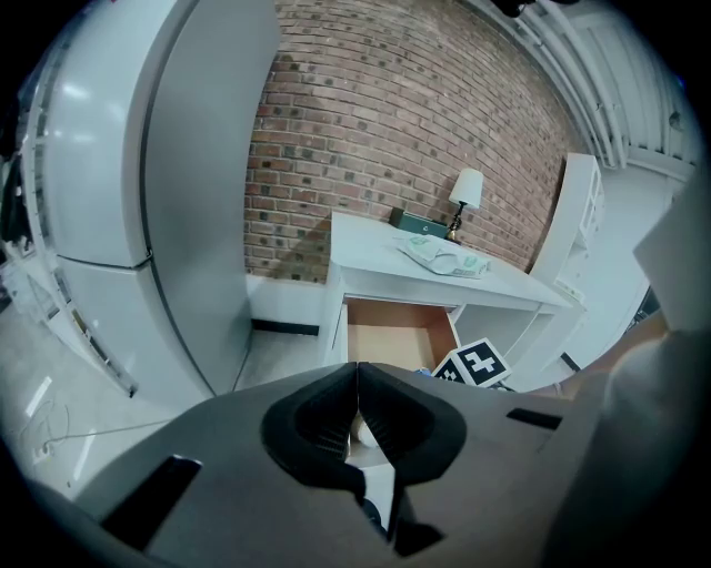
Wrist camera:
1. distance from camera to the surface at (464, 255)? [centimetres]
25.1 centimetres
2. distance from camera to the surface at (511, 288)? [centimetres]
36.3 centimetres
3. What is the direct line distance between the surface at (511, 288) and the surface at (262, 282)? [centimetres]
109.2 centimetres
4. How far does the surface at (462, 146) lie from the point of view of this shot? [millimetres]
682 millimetres
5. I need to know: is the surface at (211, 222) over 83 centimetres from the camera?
No
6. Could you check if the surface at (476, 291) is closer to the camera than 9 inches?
No
